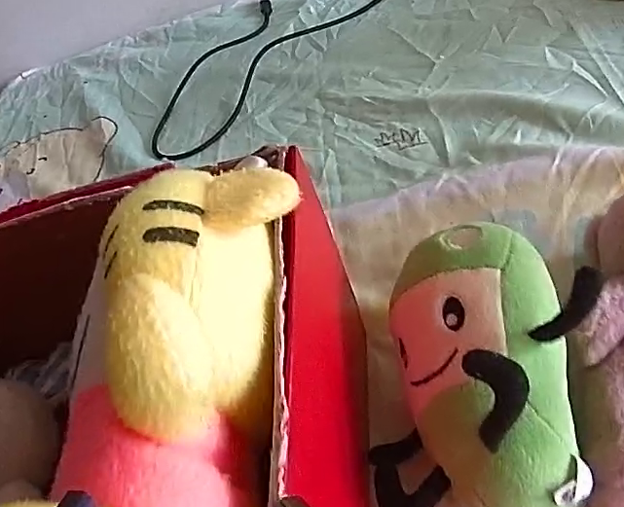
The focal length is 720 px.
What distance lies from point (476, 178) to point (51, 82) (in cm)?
44.9

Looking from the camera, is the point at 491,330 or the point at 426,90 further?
the point at 426,90

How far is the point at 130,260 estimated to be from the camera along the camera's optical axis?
215mm

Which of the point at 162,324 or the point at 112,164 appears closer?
the point at 162,324

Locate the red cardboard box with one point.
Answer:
[312,334]

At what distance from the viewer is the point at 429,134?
0.462m

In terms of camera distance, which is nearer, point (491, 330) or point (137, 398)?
point (137, 398)

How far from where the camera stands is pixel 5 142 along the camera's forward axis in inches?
24.76

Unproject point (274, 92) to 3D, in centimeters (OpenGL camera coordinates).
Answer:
(-2.6, 12.2, -54.4)

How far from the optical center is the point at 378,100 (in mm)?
499

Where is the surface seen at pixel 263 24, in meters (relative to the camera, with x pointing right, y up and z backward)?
(-0.037, 0.199, -0.613)

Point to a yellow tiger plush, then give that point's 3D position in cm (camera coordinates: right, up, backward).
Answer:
[176, 382], at (-3.6, -3.4, -19.0)

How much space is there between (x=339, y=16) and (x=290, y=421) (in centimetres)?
45.6

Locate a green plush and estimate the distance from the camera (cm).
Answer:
(497, 382), 24.8 cm

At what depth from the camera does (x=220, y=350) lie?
208 mm

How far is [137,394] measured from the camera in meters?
0.189

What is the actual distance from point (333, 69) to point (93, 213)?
0.284 meters

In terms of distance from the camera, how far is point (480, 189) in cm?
41.3

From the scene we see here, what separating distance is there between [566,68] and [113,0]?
1.386 feet

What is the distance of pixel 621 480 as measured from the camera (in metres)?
0.254
